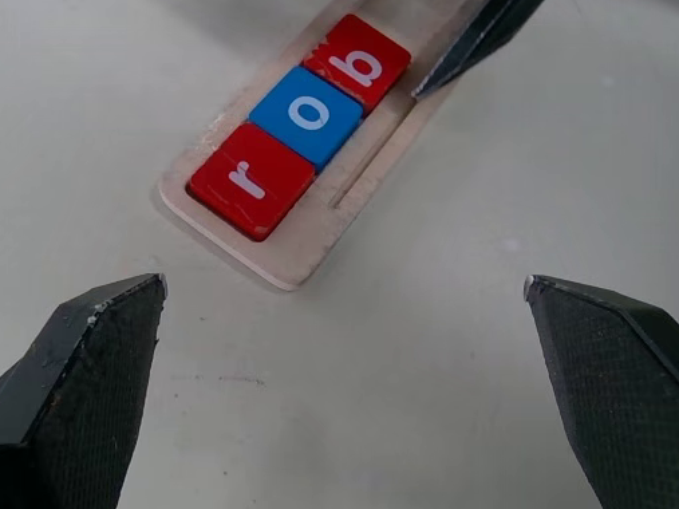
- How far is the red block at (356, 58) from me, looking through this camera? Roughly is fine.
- 20 cm
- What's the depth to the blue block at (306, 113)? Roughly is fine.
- 19 cm
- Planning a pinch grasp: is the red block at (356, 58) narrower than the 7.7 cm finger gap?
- yes
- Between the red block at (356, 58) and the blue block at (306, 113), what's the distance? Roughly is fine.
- 3 cm
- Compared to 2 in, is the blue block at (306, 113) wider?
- no
